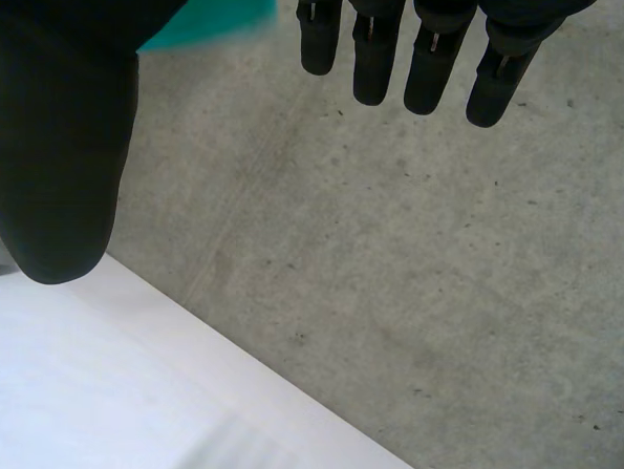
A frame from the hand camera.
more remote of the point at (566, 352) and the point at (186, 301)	point at (186, 301)
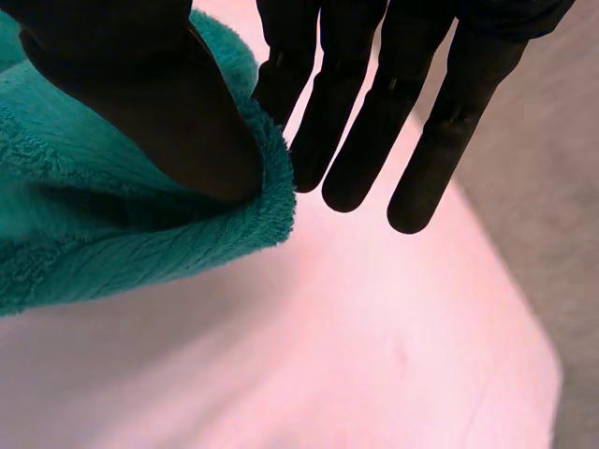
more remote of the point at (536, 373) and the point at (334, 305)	point at (536, 373)
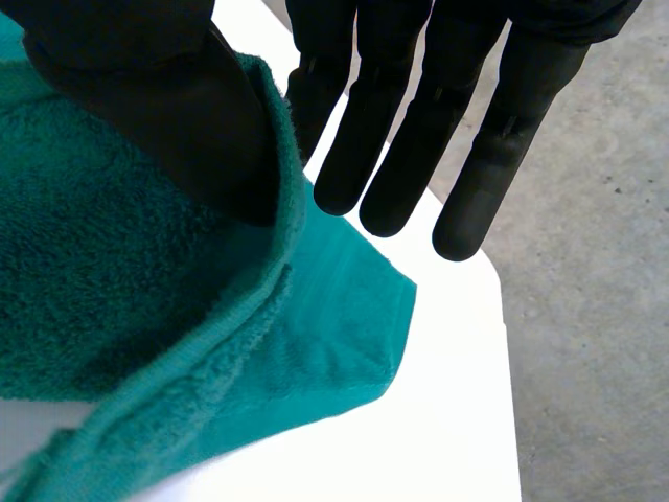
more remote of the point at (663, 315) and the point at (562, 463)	point at (562, 463)
